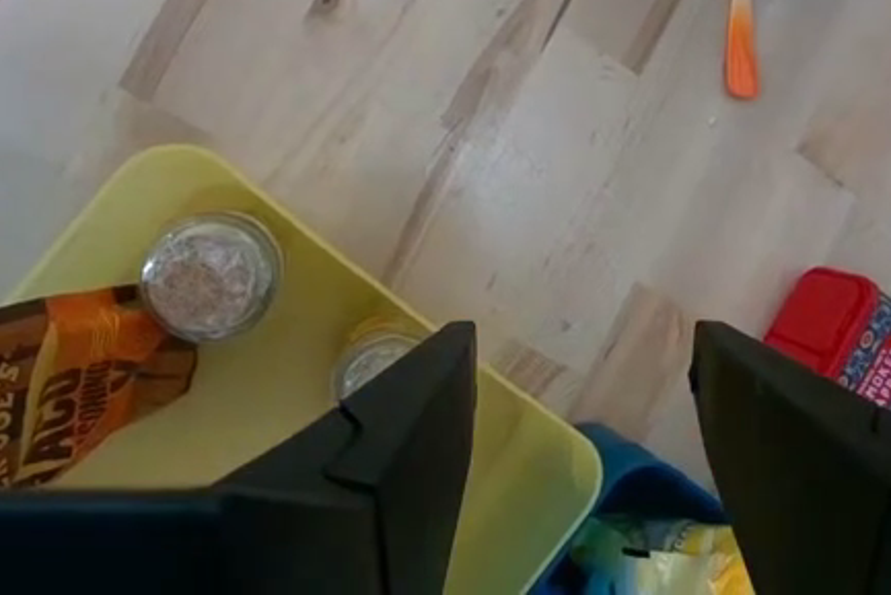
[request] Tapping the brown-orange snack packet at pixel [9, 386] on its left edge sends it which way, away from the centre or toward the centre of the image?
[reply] toward the centre
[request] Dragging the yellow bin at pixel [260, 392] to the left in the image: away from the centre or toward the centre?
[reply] away from the centre
